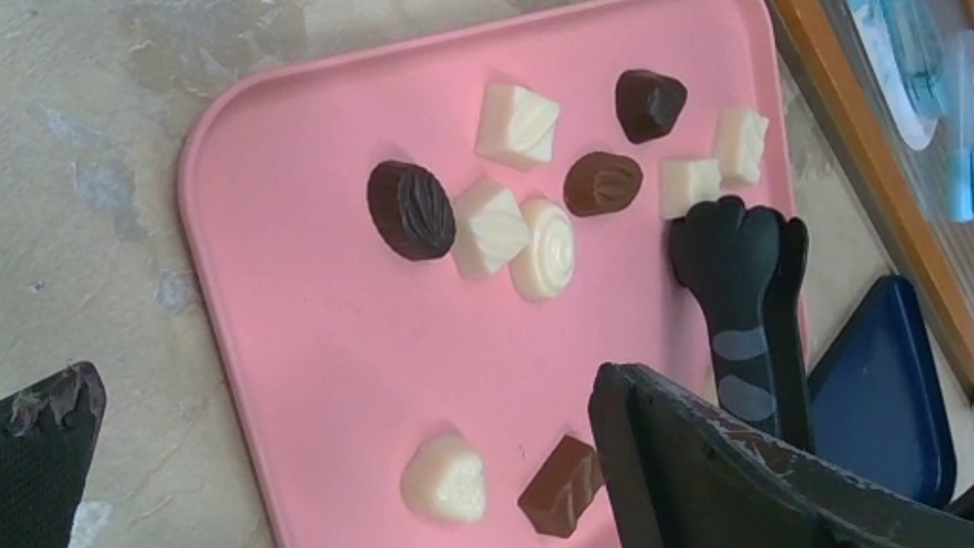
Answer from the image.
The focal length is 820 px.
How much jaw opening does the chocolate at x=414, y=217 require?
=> 2.5cm
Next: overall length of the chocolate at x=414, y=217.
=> 3.5cm
